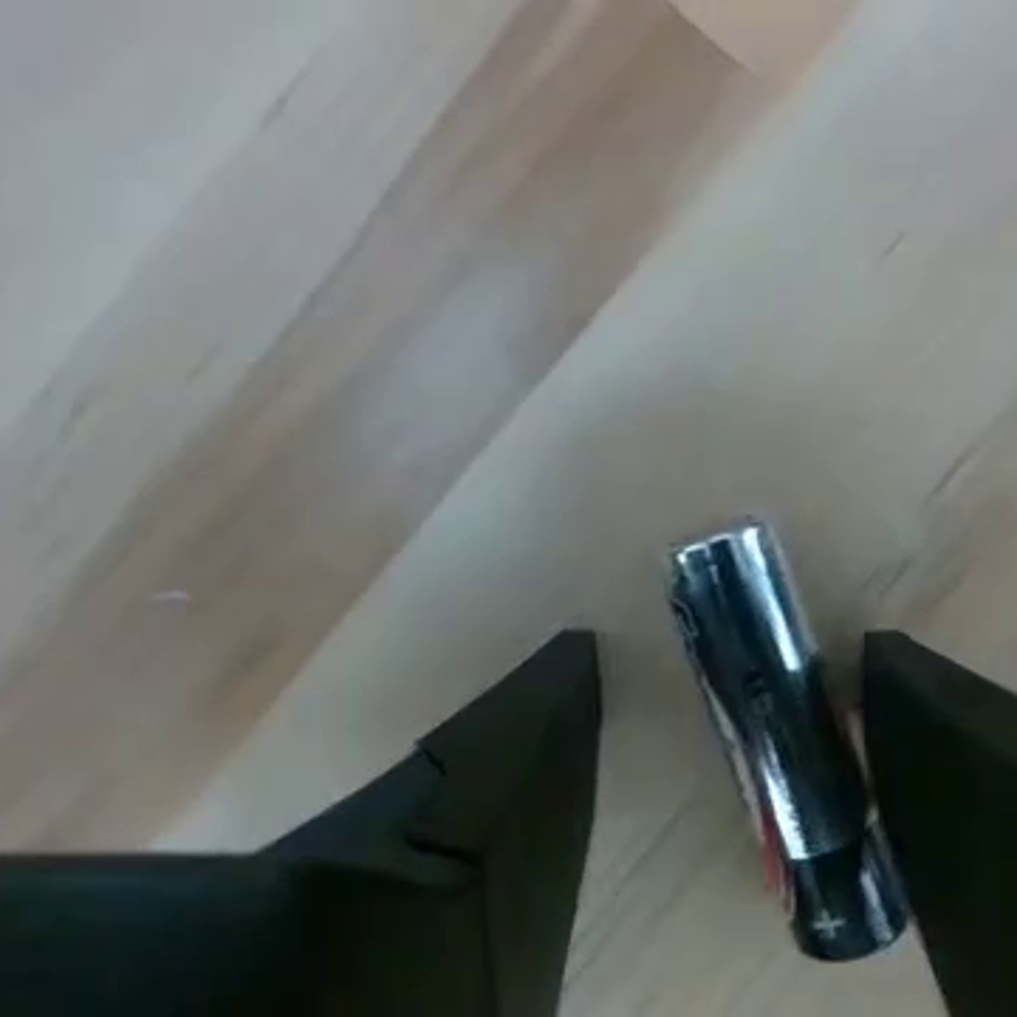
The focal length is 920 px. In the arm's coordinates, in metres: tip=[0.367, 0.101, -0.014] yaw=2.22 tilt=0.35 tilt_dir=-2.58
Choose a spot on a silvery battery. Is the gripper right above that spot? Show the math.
Silvery battery: at (781, 741)
Going straight down, the gripper lands at: (732, 676)
Error right in the image ≈ 0.003 m
Error up in the image ≈ -0.003 m
Image right, in the arm's axes = (cos(yaw), sin(yaw)) = (cos(2.22), sin(2.22)) = (-0.605, 0.797)
Image up, in the arm's axes = (-sin(yaw), cos(yaw)) = (-0.797, -0.605)
Move = error right × image right + error up × image up = 0.003 × (-0.605, 0.797) + (-0.003) × (-0.797, -0.605) = (0.001, 0.004) m
New position = tip + move = (0.367, 0.101) + (0.001, 0.004) = (0.368, 0.105) m
Distance to move = √(0.001² + 0.004²) = 0.004 m
Lined up (within 0.02 m)? 0.004 < 0.02, so yes
